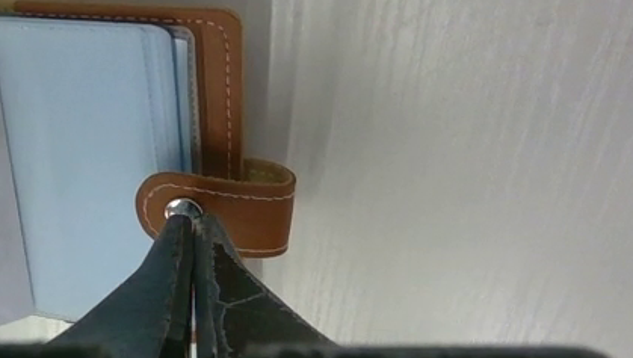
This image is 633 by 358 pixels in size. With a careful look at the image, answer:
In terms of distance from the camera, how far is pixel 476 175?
0.186m

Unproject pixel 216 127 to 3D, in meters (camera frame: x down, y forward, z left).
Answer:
(-0.013, 0.162, 0.025)

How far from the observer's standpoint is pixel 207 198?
0.512ft

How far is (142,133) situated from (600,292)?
13.8 cm

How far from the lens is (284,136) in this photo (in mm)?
178

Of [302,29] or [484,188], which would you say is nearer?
[302,29]

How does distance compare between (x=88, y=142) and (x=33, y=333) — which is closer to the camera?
(x=88, y=142)

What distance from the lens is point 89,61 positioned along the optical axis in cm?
15.1

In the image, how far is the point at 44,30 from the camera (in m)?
0.149

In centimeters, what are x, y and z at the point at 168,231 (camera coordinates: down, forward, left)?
(1.1, 12.8, 3.0)

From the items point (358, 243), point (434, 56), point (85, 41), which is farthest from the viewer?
point (358, 243)

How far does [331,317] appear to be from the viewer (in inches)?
8.21

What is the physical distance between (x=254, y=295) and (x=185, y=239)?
31mm

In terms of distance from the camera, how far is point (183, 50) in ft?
0.491

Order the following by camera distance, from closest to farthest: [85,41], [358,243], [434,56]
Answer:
[85,41] → [434,56] → [358,243]

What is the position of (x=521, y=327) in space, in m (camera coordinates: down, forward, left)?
(0.044, 0.211, -0.060)

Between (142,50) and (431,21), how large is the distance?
0.070 metres

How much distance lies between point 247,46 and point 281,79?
1.3 centimetres

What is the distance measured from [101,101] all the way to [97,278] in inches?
2.22

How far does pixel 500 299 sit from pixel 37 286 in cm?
13.8

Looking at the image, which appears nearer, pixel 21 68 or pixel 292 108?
pixel 21 68

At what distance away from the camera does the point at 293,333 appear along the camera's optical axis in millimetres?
83

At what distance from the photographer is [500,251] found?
197 millimetres
